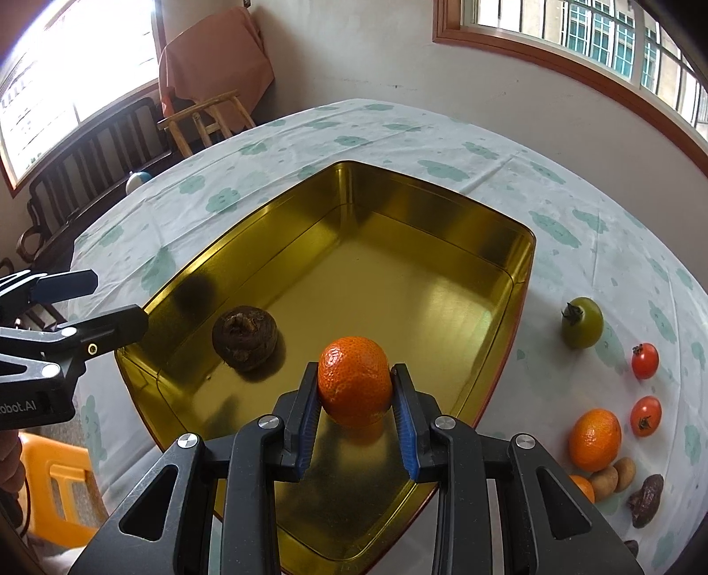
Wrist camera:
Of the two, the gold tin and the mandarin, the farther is the gold tin.
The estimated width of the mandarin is 1.1 inches.
